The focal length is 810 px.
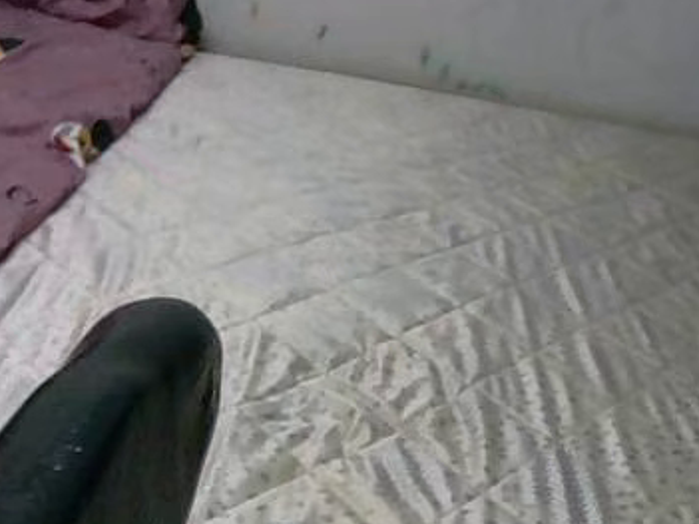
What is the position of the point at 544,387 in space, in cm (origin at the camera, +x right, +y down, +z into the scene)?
(17.2, 11.1, 69.8)

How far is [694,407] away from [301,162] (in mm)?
562

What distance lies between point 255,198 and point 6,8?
1.869 ft

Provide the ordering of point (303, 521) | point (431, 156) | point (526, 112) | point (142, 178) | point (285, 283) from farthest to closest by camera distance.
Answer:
point (526, 112) → point (431, 156) → point (142, 178) → point (285, 283) → point (303, 521)

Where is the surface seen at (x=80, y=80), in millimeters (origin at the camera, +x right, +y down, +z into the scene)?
(-340, -230, 1085)

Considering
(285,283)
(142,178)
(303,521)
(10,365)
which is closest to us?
(303,521)

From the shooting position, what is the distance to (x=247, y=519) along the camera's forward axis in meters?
0.537

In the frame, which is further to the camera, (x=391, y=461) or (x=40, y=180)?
(x=40, y=180)

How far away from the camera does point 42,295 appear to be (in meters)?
0.727

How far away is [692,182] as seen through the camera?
118.5cm

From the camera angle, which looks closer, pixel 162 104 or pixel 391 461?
pixel 391 461

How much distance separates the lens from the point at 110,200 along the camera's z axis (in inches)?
35.04

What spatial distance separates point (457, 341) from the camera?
2.437 feet

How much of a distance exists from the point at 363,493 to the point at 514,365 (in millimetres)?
219

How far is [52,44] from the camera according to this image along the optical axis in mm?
1164

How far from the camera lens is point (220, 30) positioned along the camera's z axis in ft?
4.466

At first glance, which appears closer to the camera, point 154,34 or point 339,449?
point 339,449

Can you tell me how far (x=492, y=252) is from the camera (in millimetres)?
905

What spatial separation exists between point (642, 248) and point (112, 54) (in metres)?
0.761

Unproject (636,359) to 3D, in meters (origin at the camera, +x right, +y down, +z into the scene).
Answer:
(0.276, 0.094, 0.756)

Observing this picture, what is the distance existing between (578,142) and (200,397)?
1.248m

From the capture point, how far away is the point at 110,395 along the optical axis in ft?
0.250

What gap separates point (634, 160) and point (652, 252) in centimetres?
31.2
